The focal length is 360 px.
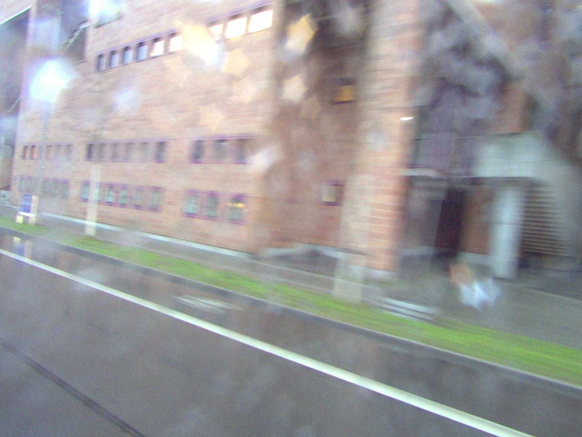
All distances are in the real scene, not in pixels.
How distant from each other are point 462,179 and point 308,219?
6540mm

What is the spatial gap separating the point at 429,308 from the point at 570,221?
12.9 m

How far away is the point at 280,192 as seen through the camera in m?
13.0

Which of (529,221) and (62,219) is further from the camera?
(62,219)

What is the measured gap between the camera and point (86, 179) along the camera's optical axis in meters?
19.1

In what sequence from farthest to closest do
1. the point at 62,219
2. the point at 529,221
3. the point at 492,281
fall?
1. the point at 62,219
2. the point at 529,221
3. the point at 492,281

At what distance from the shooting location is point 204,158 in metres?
13.8

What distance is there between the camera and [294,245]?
1399 cm

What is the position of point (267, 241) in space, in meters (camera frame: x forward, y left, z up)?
(12.66, 0.80, -0.78)

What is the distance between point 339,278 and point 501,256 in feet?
21.5

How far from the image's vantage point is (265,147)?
12134mm

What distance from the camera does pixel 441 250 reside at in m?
18.7

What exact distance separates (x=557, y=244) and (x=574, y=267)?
2655 millimetres

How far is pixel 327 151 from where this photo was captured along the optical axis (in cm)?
1480

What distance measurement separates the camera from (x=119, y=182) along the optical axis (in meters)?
17.3

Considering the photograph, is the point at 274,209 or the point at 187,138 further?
the point at 187,138

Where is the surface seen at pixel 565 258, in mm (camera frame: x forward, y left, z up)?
(16107, -12915, -1798)

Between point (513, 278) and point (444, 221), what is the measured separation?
6.14 m

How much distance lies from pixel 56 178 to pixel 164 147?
822cm

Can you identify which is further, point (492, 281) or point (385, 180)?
point (492, 281)

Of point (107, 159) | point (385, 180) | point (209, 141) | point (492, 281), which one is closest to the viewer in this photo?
point (385, 180)

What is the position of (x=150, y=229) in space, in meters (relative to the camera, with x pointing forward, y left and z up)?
(15.55, 5.93, -0.45)

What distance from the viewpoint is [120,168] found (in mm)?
17188
